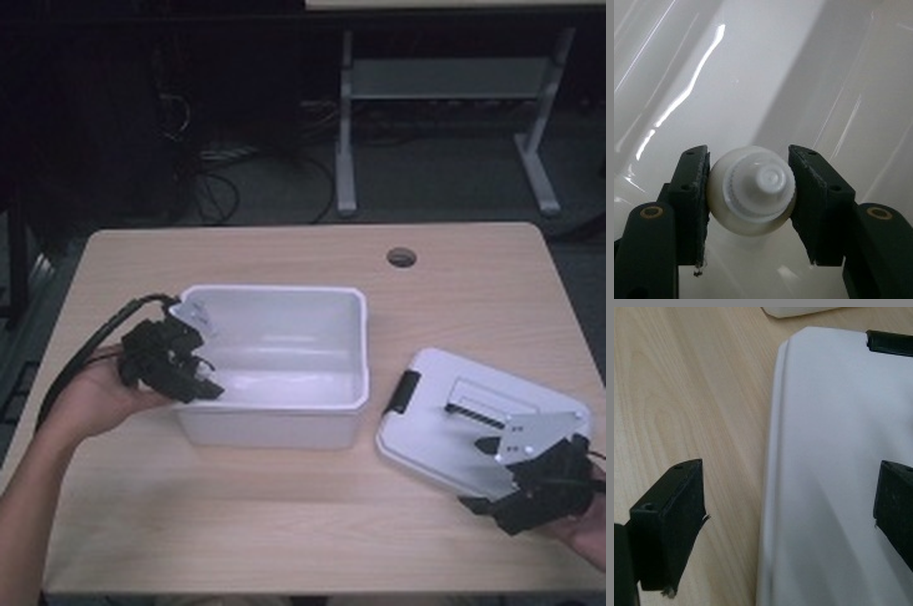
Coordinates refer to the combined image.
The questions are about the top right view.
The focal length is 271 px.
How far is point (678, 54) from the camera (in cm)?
21.0
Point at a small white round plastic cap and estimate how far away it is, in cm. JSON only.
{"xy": [754, 189], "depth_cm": 8.1}
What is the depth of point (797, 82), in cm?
20.7
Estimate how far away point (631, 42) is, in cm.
20.9
